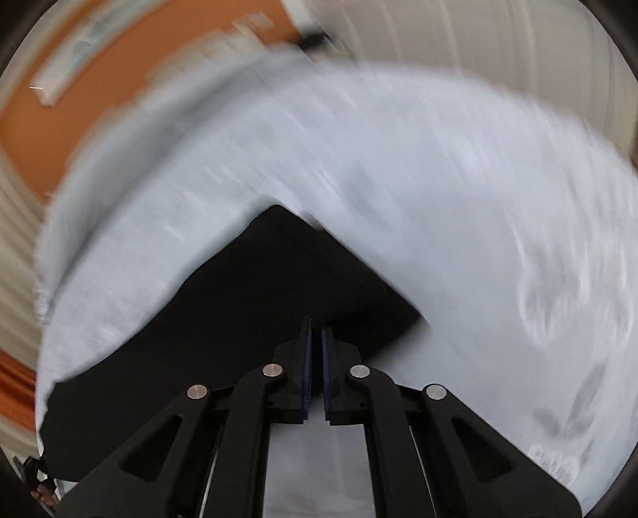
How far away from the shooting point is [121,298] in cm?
26.9

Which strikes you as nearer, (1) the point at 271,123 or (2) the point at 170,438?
(2) the point at 170,438

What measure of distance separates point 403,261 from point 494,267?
5.9 centimetres

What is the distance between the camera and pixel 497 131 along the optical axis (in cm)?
17.8

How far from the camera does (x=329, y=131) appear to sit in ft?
0.919

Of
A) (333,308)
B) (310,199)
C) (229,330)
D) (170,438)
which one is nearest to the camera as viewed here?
(170,438)

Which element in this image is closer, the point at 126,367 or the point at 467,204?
the point at 467,204

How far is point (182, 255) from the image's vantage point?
9.88 inches

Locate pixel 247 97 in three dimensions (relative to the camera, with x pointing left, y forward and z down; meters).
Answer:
(0.243, 0.691, -0.560)

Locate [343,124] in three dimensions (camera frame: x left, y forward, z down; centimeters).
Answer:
(-3.3, 27.9, -17.2)

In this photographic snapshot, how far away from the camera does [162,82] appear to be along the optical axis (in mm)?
1009

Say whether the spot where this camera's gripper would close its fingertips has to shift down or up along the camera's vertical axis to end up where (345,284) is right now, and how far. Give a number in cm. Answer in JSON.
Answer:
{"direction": "up", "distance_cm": 2.2}

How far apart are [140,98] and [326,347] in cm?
185.3

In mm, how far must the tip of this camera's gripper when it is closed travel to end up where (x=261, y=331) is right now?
43

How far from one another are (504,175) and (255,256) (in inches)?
8.45

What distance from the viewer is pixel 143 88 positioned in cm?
101.5

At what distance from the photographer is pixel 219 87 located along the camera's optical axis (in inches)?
27.73

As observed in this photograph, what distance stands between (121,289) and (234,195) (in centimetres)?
23.3

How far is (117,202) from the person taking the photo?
25.69 inches

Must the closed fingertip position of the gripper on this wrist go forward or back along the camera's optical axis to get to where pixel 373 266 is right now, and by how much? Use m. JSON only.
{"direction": "forward", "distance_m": 0.024}

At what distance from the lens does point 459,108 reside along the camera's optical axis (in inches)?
8.71

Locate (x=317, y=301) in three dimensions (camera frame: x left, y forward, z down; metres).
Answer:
(0.000, 0.144, 0.025)

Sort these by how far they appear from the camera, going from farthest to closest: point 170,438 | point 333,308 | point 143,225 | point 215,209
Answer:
point 143,225, point 215,209, point 333,308, point 170,438

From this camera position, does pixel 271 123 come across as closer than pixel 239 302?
No

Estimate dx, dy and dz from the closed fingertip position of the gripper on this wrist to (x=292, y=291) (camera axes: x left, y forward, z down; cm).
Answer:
(1.7, 2.6, -1.6)

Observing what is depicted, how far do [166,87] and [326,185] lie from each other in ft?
4.975

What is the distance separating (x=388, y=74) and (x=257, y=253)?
1.453 feet
